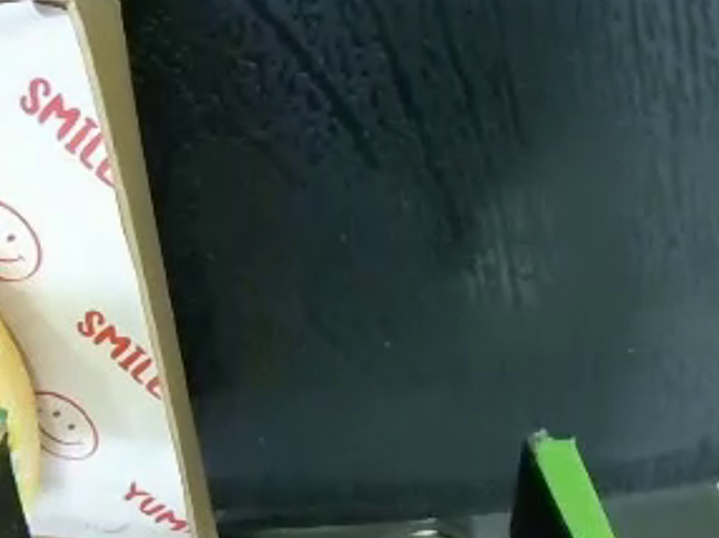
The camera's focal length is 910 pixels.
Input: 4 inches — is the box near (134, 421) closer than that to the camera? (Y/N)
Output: N
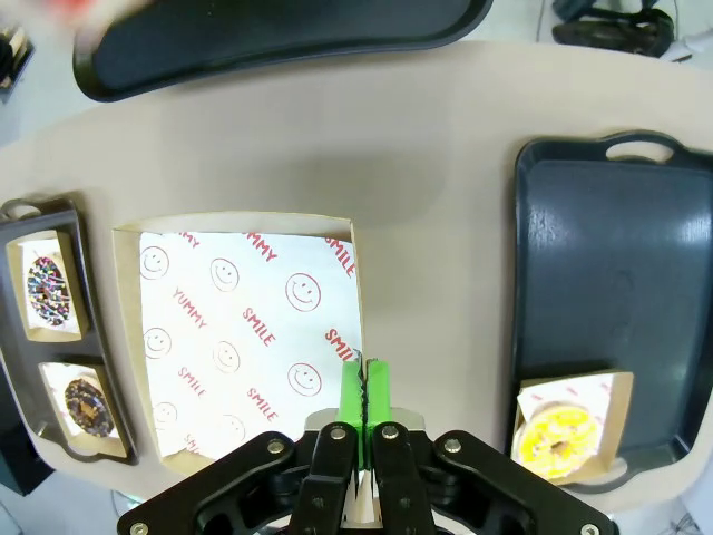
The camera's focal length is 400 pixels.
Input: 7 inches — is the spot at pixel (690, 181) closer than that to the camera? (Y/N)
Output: N
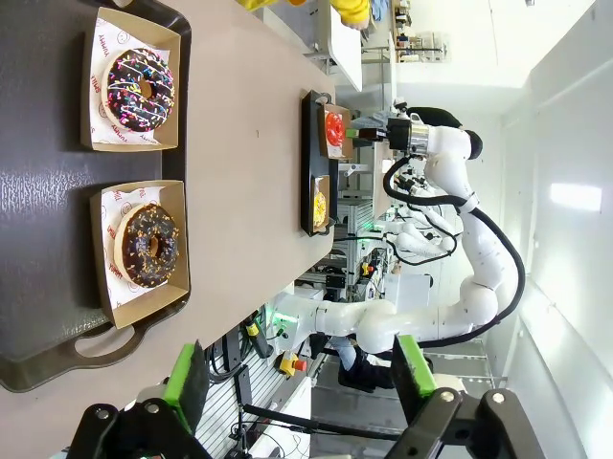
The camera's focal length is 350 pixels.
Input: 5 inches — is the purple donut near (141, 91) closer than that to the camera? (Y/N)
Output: N
